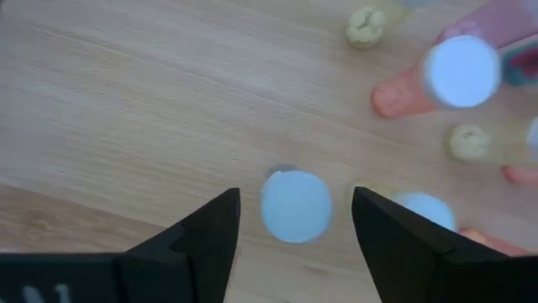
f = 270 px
Is the white cap near (462, 62) beyond where the jaws end up after a 2 cm advance along their pointing direction?
(a) No
(b) Yes
Answer:
a
From the hand camera, give the white cap near (462, 62)'s vertical offset from the gripper centerline.
(a) 5 cm up
(b) 5 cm down
Answer:
a
Which direction and how far sideways to align the fingertips with the white cap near (462, 62)?
(a) 6 cm to the right
(b) 6 cm to the left
Answer:
a
